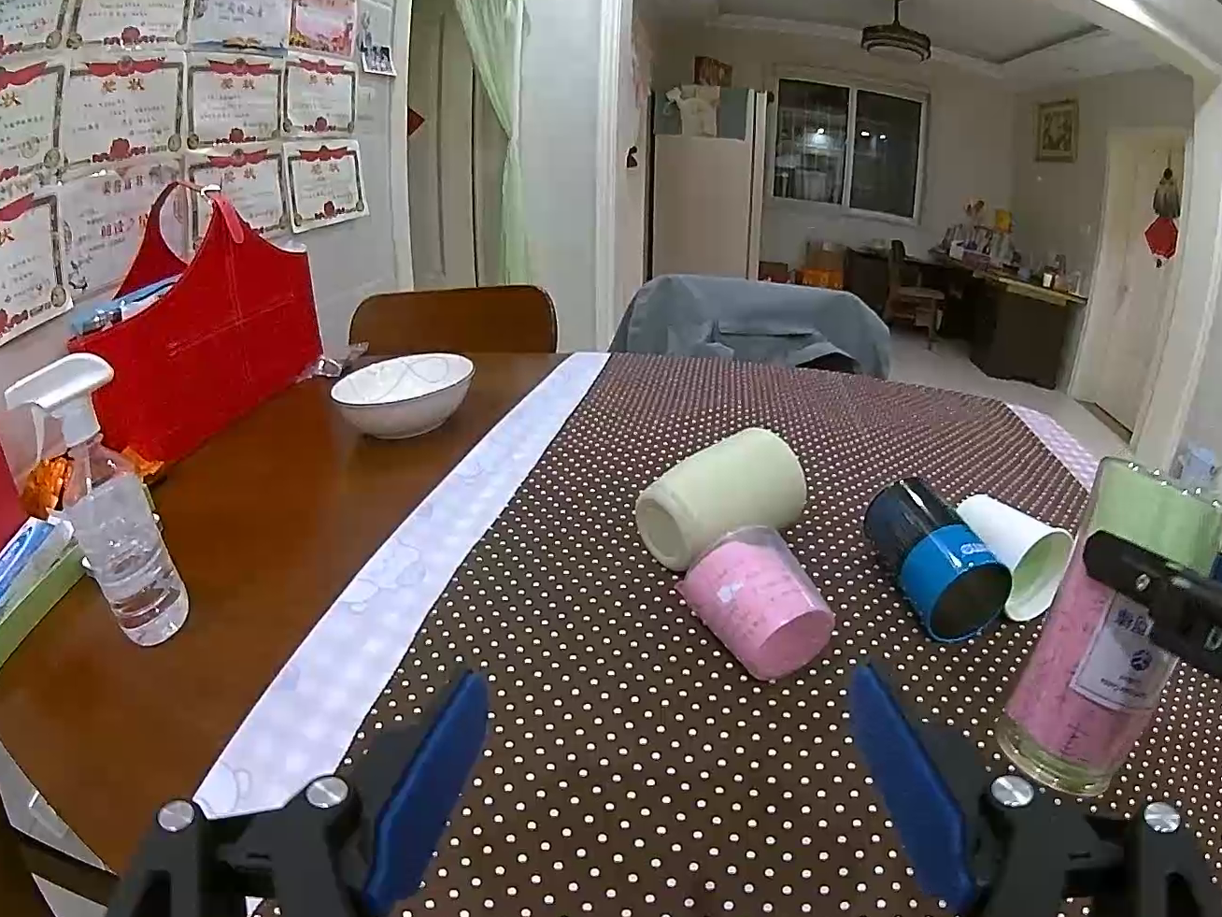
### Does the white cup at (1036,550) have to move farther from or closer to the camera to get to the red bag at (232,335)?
farther

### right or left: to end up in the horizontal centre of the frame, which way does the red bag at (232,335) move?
right

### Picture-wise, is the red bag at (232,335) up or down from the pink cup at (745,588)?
up

